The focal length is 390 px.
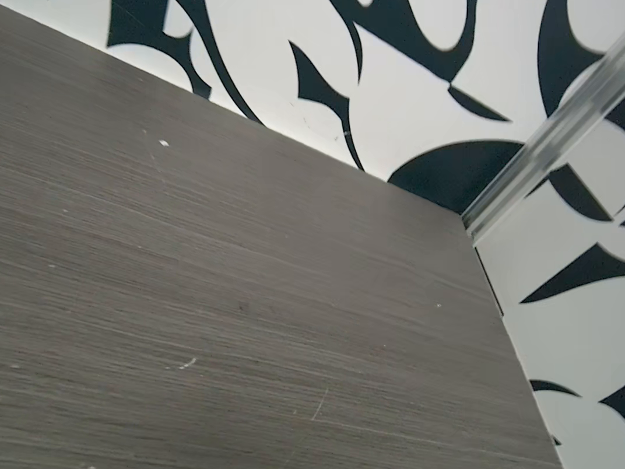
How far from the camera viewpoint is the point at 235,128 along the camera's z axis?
0.434 metres

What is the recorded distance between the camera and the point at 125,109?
36.9cm

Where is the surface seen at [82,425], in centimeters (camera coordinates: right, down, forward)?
(-11.5, 9.0, 18.7)

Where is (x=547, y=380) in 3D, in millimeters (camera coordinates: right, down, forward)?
(272, 160, 444)

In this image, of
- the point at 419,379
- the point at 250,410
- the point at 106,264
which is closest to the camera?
the point at 250,410

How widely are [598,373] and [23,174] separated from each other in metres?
0.543

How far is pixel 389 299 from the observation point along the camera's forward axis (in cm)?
36.6

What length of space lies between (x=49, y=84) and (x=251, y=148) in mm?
183

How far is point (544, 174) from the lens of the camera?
1.778ft

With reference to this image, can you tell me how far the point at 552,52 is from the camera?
465mm

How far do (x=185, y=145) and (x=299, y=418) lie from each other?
0.255 metres

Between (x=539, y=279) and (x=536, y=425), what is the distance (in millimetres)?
211

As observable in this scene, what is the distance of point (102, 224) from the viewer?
27.3 cm

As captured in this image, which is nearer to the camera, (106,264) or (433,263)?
(106,264)

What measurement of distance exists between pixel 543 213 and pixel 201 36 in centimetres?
47.5

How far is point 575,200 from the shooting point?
0.496 meters

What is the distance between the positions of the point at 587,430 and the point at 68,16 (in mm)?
676

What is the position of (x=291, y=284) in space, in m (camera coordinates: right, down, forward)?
(-0.018, 0.040, 0.319)

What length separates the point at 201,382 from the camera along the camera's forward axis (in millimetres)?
229

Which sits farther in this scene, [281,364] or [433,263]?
[433,263]

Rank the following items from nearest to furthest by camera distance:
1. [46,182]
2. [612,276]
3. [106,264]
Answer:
[106,264]
[46,182]
[612,276]

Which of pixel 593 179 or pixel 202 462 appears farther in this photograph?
pixel 593 179

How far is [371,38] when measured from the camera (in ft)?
1.487
